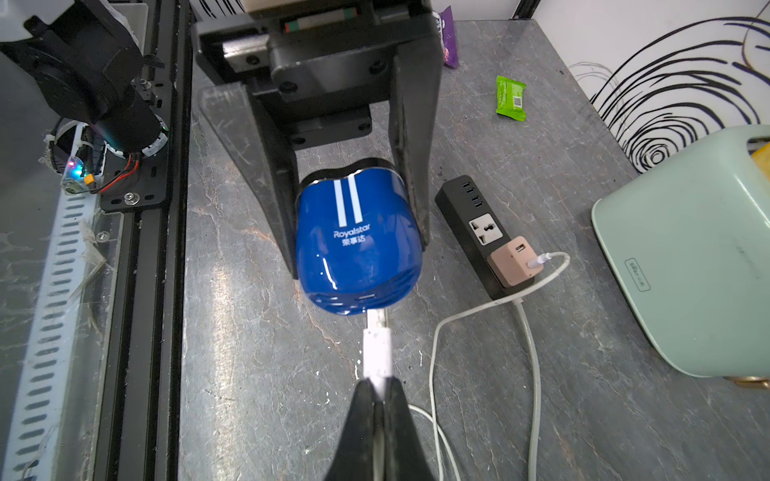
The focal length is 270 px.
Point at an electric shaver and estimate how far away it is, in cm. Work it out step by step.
Position in the image: (354, 216)
Endpoints: (296, 253), (415, 222)
Apparent size = √((415 - 296)² + (253 - 222)²) = 123 px
Physical size ≈ 5.1 cm
Distance = focal length · physical size / apparent size = 270 · 5.1 / 123 = 11.2 cm
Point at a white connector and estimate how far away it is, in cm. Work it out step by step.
Position in the image: (377, 354)
Endpoints: (362, 354), (392, 354)
Apparent size = 392 - 362 = 30 px
Physical size ≈ 1.0 cm
Distance = focal length · physical size / apparent size = 270 · 1.0 / 30 = 9.0 cm
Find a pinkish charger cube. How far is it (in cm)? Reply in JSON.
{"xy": [515, 261], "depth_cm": 28.3}
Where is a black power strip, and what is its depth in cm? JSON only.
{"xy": [471, 216], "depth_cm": 35.0}
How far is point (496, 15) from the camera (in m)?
0.64
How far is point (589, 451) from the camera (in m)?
0.29
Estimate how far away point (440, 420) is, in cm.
28.4
